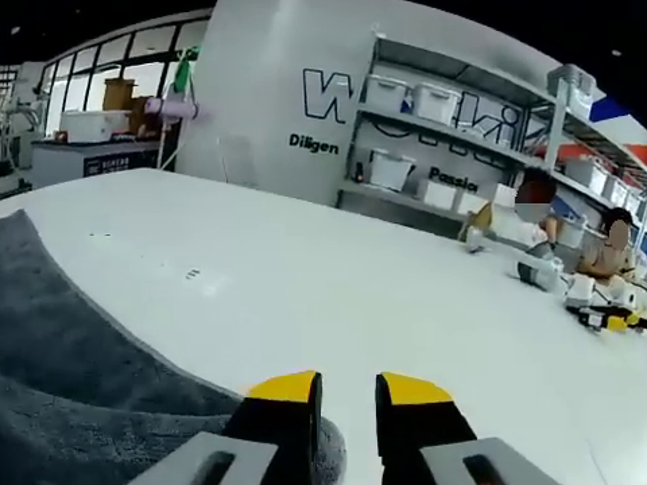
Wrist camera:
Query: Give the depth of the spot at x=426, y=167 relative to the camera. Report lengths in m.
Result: 2.329 m
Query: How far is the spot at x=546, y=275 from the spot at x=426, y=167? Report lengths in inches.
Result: 76.8 in
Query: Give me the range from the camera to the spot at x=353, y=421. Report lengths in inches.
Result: 7.7 in
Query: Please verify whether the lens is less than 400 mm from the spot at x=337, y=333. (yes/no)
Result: Yes
